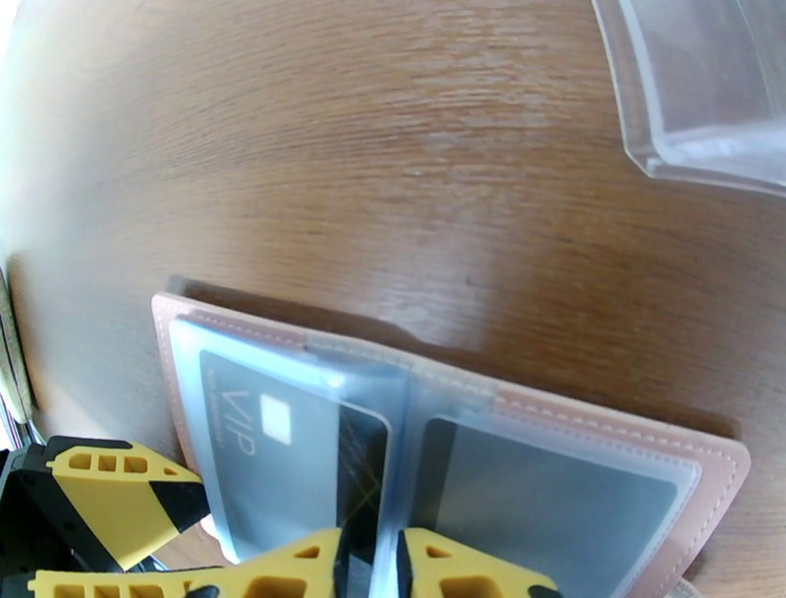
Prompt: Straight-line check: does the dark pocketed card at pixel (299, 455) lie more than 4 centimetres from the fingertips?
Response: No

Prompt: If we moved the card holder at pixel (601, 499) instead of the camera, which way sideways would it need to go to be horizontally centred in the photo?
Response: Left

